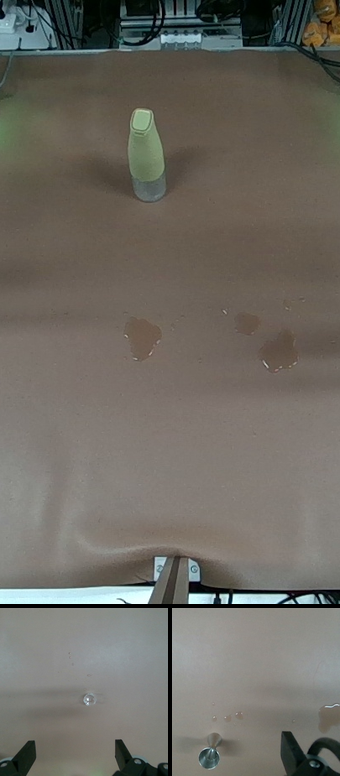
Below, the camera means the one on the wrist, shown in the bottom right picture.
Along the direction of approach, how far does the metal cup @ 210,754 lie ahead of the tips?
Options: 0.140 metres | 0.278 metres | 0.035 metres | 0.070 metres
0.278 metres
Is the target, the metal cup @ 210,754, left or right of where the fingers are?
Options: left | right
left
